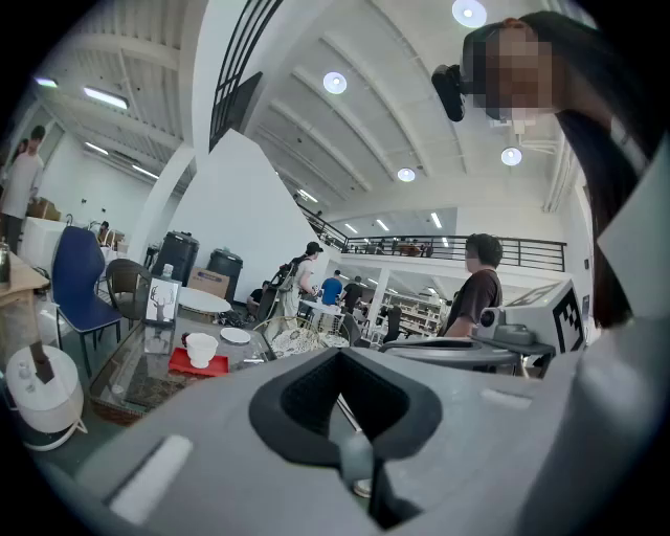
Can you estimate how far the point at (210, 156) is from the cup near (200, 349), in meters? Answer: About 3.810 m, straight-line.
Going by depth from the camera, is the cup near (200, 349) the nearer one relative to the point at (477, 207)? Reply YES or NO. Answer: YES
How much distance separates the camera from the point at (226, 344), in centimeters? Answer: Around 58.0 cm.
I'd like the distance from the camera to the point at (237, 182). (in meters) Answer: Approximately 2.700 m.
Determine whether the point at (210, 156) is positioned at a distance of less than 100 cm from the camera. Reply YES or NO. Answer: NO
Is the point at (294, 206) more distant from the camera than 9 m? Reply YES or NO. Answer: NO
